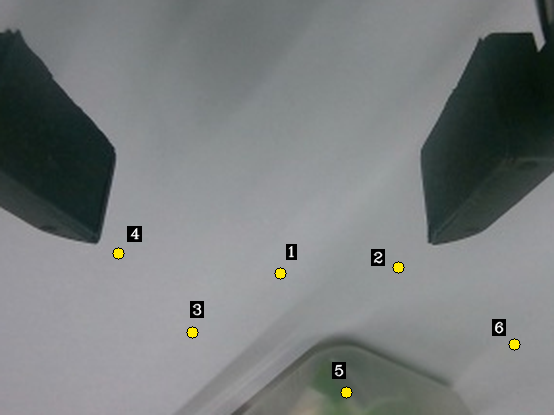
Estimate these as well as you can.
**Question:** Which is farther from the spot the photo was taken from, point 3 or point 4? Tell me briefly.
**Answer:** That's point 3.

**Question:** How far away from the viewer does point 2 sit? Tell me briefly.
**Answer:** Roughly 20.2 cm from the viewpoint.

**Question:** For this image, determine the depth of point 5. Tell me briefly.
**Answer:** Roughly 19.7 cm.

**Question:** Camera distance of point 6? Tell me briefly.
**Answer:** It's about 26.1 cm away.

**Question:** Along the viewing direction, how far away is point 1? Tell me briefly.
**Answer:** The camera is 19.4 cm from point 1.

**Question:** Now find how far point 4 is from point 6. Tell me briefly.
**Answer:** Estimated: 24.4 cm.

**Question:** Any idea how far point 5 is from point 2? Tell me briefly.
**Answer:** It comes to 6.5 cm.

